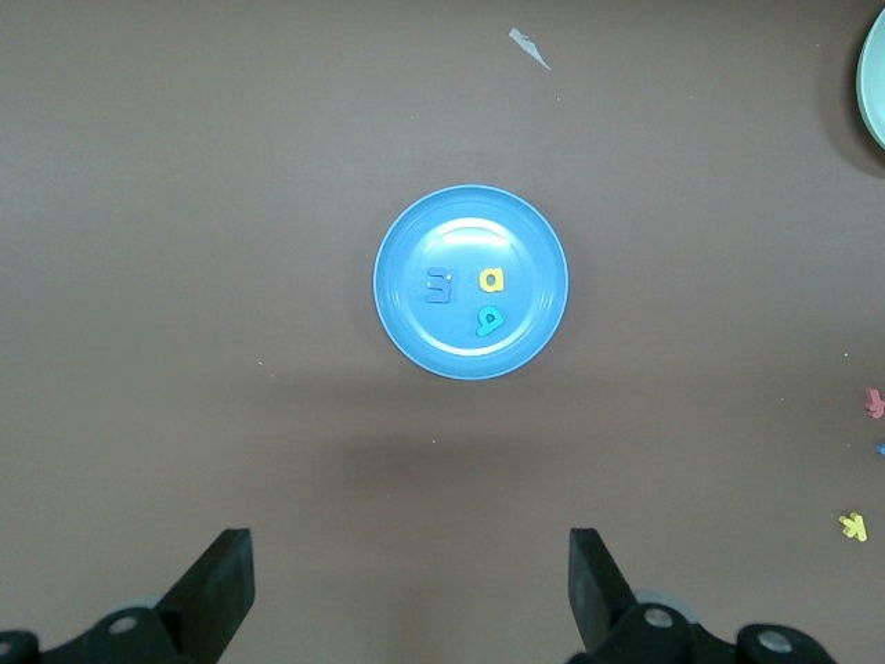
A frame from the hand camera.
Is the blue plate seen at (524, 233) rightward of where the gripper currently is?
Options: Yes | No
Yes
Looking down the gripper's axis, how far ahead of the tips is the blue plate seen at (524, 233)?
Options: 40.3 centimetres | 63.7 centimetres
40.3 centimetres
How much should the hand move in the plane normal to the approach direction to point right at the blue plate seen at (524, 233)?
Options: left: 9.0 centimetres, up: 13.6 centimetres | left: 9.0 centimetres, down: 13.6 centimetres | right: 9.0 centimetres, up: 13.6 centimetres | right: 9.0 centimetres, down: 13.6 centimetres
right: 9.0 centimetres, up: 13.6 centimetres
